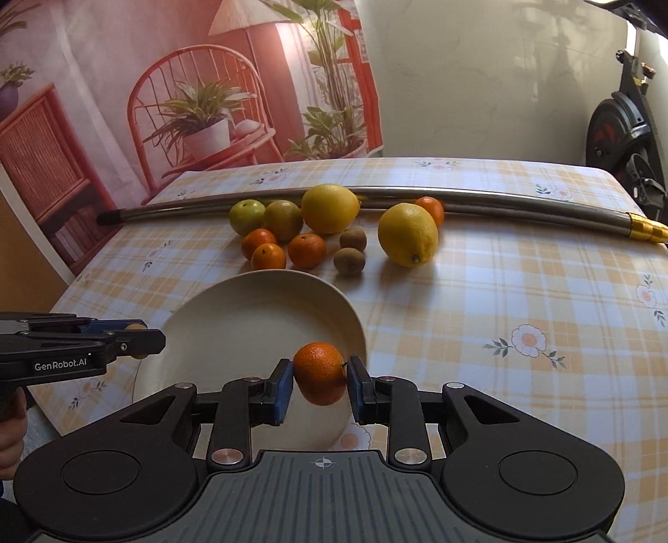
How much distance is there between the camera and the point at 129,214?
53.2 centimetres

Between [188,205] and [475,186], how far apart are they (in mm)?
434

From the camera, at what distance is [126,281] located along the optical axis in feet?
1.295

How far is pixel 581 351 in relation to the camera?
0.182 metres

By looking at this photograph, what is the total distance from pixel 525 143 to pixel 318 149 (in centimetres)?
94.6

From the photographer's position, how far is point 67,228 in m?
0.587

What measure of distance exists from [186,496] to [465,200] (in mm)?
349

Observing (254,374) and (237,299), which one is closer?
(254,374)

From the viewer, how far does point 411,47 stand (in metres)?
0.953

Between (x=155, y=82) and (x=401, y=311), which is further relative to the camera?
(x=155, y=82)

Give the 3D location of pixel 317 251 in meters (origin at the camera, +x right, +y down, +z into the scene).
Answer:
(-0.006, -0.041, 0.307)

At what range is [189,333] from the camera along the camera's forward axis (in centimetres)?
28.0

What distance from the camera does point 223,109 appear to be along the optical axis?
74.4 cm

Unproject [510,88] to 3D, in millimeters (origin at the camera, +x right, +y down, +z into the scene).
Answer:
(790, -861, 926)

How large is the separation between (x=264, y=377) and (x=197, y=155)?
2.490 feet

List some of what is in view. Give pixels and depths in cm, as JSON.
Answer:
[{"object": "mandarin", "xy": [319, 378], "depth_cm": 13.2}]

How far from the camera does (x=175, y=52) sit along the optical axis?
0.563 m

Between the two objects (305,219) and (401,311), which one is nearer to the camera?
(401,311)
